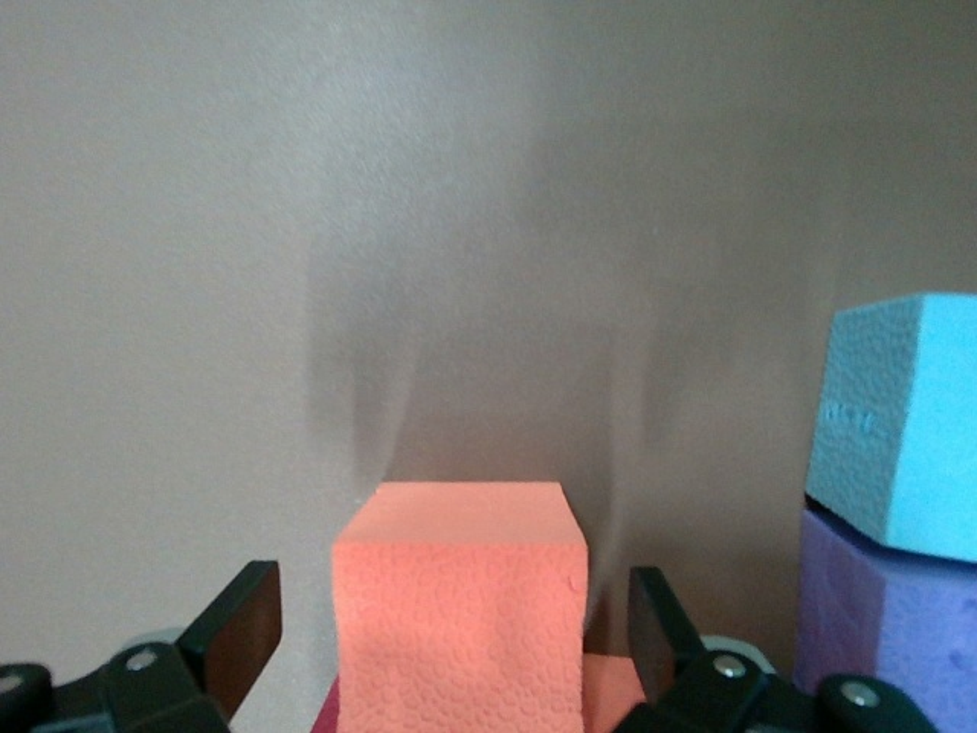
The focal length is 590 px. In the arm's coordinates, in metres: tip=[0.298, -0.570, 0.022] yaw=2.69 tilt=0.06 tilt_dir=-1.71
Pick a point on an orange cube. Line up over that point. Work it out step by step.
Orange cube: at (458, 603)
Spot straight below the gripper: (456, 596)
Gap right in the image ≈ 0.003 m
Gap up in the image ≈ 0.012 m
Image right, in the arm's axes = (cos(yaw), sin(yaw)) = (cos(2.69), sin(2.69)) = (-0.900, 0.436)
Image up, in the arm's axes = (-sin(yaw), cos(yaw)) = (-0.436, -0.900)
Move = gap right × image right + gap up × image up = 0.003 × (-0.900, 0.436) + 0.012 × (-0.436, -0.900) = (-0.008, -0.009) m
Target = tip + move = (0.298, -0.570) + (-0.008, -0.009) = (0.290, -0.579) m
Length of the move = √((-0.008)² + (-0.009)²) = 0.012 m
Lined up already (within 0.02 m)? 0.012 < 0.02, so yes
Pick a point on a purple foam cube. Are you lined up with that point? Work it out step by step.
Purple foam cube: at (893, 613)
Spot straight below the gripper: (456, 596)
Gap right in the image ≈ 0.101 m
Gap up in the image ≈ 0.007 m (as if seen from straight overhead; perspective puts the point's pixel below the landing spot)
Image right, in the arm's axes = (cos(yaw), sin(yaw)) = (cos(2.69), sin(2.69)) = (-0.900, 0.436)
Image up, in the arm's axes = (-sin(yaw), cos(yaw)) = (-0.436, -0.900)
Move = gap right × image right + gap up × image up = 0.101 × (-0.900, 0.436) + 0.007 × (-0.436, -0.900) = (-0.094, 0.038) m
Target = tip + move = (0.298, -0.570) + (-0.094, 0.038) = (0.204, -0.532) m
Length of the move = √((-0.094)² + 0.038²) = 0.101 m
Lined up (within 0.02 m)? 0.101 ≥ 0.02, so no
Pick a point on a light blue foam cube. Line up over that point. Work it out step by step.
Light blue foam cube: at (898, 420)
Spot straight below the gripper: (456, 596)
Gap right in the image ≈ 0.107 m
Gap up in the image ≈ 0.050 m
Image right, in the arm's axes = (cos(yaw), sin(yaw)) = (cos(2.69), sin(2.69)) = (-0.900, 0.436)
Image up, in the arm's axes = (-sin(yaw), cos(yaw)) = (-0.436, -0.900)
Move = gap right × image right + gap up × image up = 0.107 × (-0.900, 0.436) + 0.050 × (-0.436, -0.900) = (-0.118, 0.002) m
Target = tip + move = (0.298, -0.570) + (-0.118, 0.002) = (0.180, -0.568) m
Length of the move = √((-0.118)² + 0.002²) = 0.118 m
Lined up already (within 0.02 m)? 0.118 ≥ 0.02, so no
